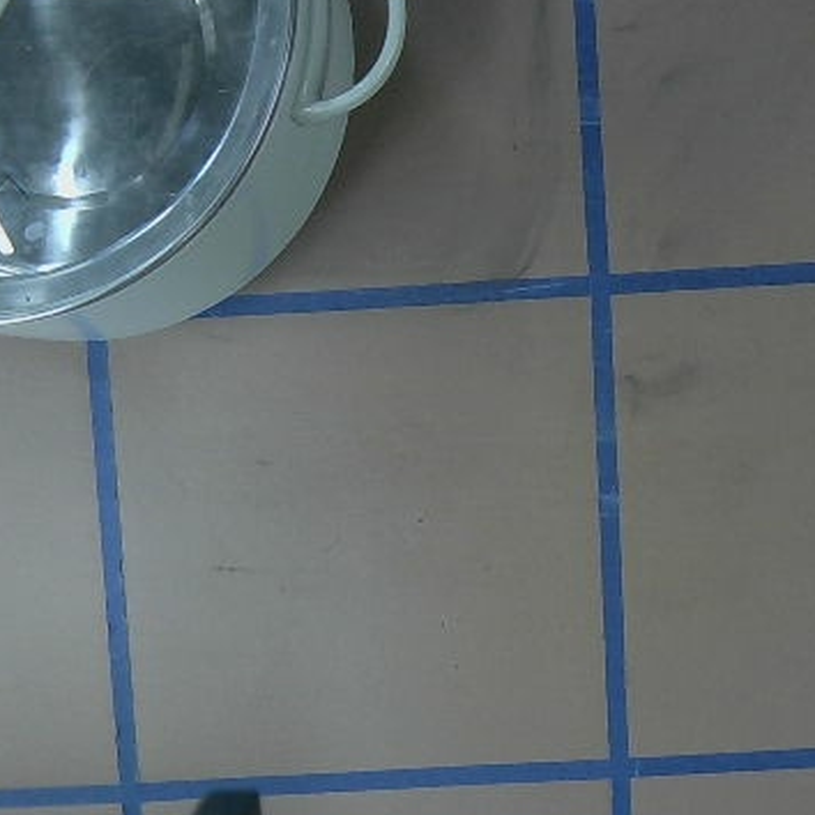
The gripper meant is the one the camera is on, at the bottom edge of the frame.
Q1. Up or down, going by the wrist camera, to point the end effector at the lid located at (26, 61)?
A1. up

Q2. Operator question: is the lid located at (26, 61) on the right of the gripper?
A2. no

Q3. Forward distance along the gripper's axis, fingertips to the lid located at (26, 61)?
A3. ~29.6cm

